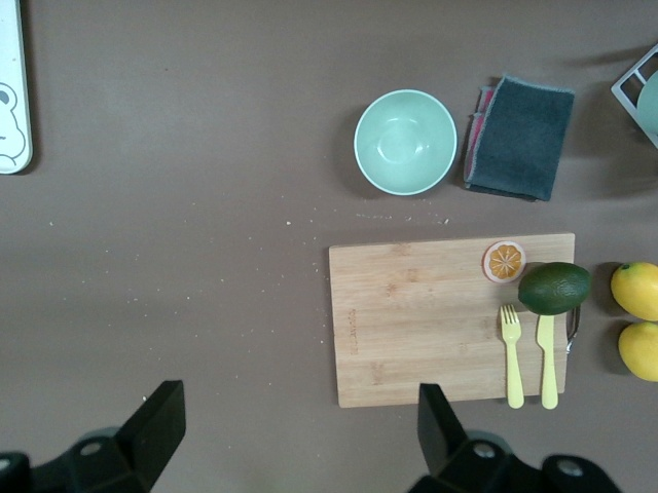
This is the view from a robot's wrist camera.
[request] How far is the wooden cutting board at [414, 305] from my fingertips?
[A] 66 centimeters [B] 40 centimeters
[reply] [B]
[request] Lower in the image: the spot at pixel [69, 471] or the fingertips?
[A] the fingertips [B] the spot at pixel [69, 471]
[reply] [B]
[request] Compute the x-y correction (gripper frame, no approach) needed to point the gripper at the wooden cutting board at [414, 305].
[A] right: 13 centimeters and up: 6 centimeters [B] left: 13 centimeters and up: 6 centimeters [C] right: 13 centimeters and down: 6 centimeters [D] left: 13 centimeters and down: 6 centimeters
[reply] [C]
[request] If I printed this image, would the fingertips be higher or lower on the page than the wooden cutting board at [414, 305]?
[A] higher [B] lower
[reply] [B]
